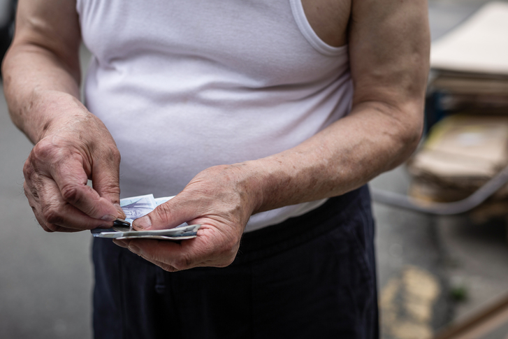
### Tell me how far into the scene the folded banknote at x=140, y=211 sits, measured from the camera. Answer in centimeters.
About 82.1cm from the camera.

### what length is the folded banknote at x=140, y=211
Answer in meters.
Around 0.120m, longest side.

